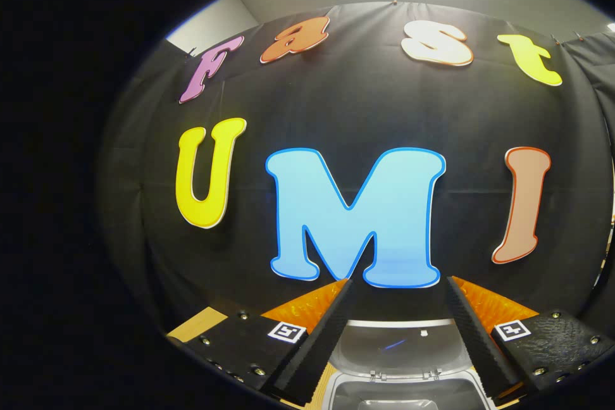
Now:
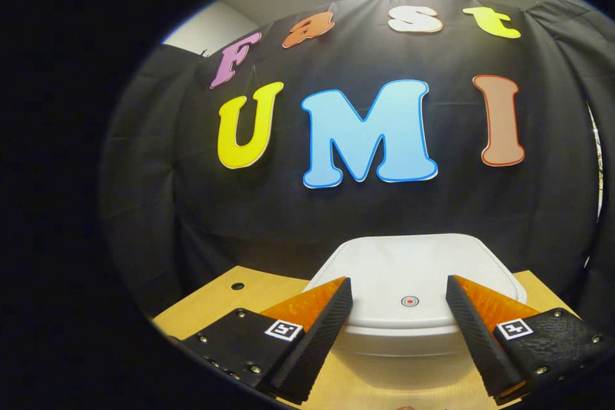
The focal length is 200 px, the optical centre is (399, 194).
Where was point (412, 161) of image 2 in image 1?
[409, 267]
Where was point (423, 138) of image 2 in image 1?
[428, 242]
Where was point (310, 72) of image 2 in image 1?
[284, 108]
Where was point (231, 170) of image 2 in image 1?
[191, 224]
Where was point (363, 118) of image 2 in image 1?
[348, 204]
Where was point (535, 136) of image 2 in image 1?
[552, 219]
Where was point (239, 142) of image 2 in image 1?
[196, 194]
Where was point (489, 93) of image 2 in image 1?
[519, 173]
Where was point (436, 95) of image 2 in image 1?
[454, 174]
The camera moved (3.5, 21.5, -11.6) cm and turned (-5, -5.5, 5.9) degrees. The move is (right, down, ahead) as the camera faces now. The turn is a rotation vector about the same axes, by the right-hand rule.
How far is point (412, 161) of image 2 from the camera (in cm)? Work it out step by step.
Same point in image 1: (409, 267)
Lens distortion: too large to triangulate
Depth ≈ 48.5 cm
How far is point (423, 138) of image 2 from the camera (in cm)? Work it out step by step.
Same point in image 1: (428, 242)
Lens distortion: too large to triangulate
Depth ≈ 47.7 cm
